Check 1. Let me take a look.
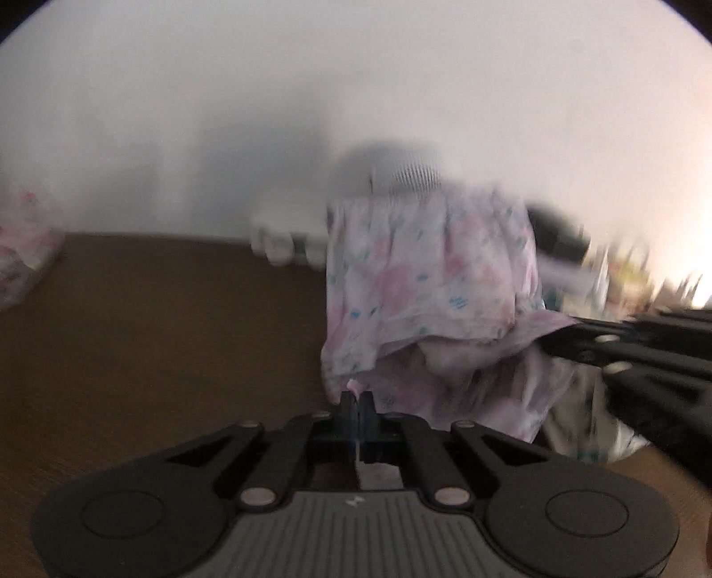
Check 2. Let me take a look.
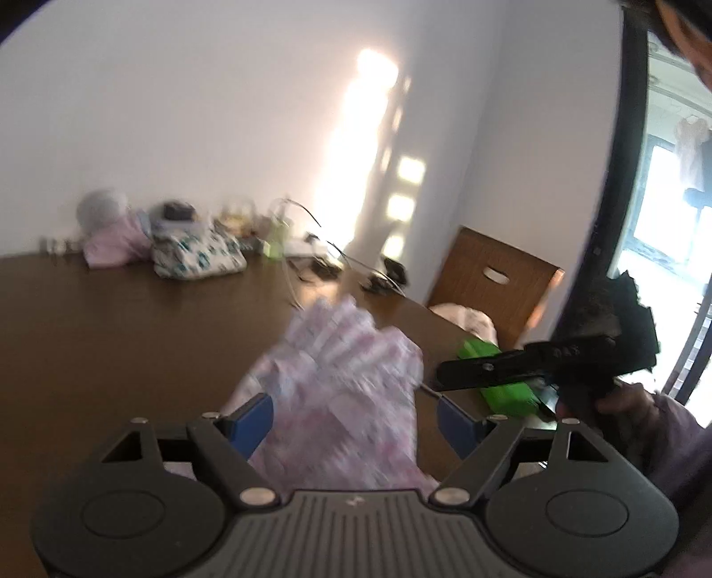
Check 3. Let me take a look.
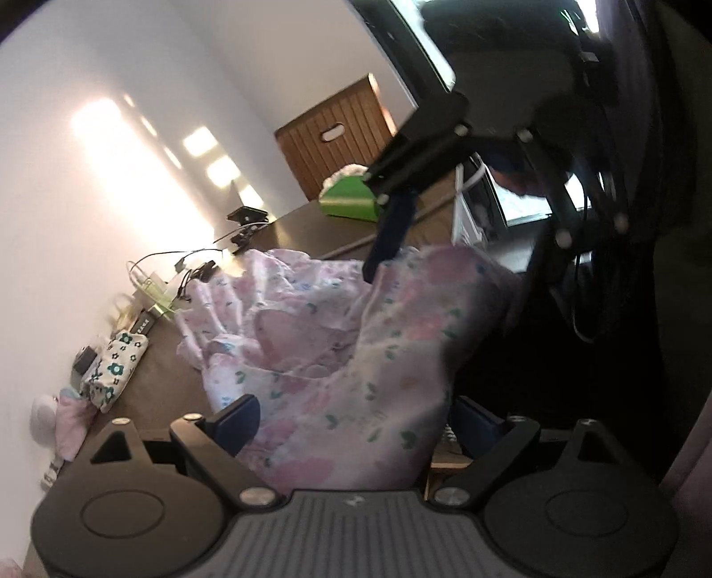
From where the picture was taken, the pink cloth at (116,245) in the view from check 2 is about 0.486 meters away.
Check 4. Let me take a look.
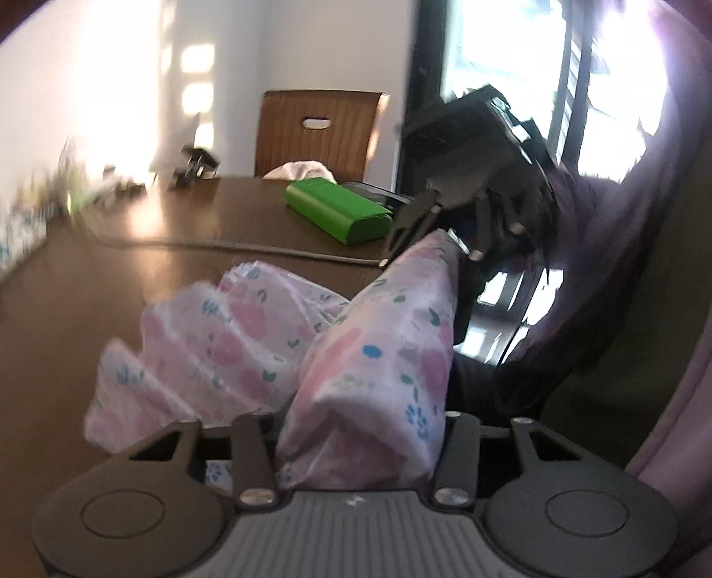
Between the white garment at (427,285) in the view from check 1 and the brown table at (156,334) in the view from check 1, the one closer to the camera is the white garment.
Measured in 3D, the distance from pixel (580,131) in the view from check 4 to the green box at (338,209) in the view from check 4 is 1.283 meters.
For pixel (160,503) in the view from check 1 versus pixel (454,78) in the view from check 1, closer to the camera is pixel (160,503) in the view from check 1.
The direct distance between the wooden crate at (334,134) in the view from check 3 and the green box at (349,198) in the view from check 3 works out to 0.614 meters.
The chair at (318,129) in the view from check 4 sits 0.826 meters from the camera.
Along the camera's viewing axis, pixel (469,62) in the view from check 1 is 0.226 meters out.
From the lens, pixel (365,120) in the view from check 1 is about 0.267 meters away.
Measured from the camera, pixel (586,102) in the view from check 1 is 0.232 meters away.
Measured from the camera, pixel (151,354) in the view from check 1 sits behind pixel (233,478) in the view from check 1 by 0.127 meters.
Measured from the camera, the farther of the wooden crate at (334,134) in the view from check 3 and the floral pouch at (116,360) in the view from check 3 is the wooden crate.
